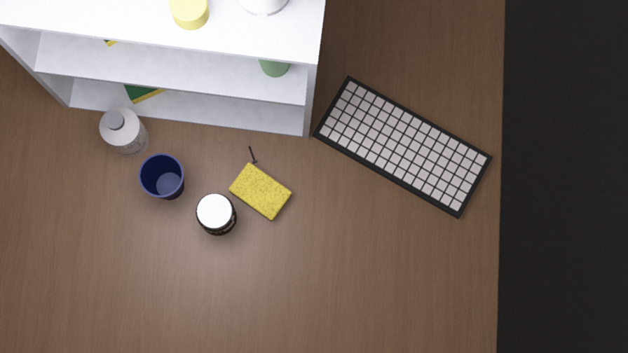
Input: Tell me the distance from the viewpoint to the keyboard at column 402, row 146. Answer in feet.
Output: Approximately 5.0 ft
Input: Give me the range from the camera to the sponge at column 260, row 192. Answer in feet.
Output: Approximately 4.8 ft
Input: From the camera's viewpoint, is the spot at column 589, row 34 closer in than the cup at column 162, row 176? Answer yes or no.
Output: No
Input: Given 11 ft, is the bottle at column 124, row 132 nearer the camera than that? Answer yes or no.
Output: Yes
